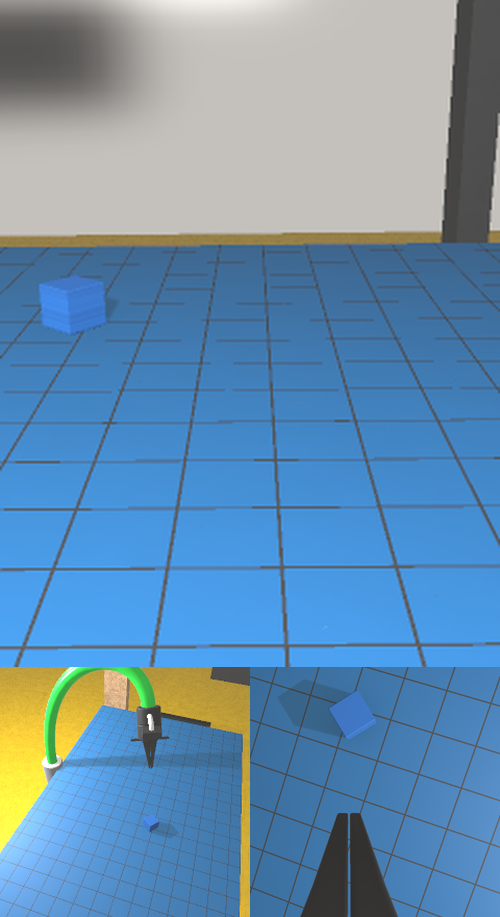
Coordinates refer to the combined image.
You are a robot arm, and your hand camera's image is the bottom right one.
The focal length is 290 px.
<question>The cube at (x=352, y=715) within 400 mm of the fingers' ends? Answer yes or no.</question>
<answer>Yes.</answer>
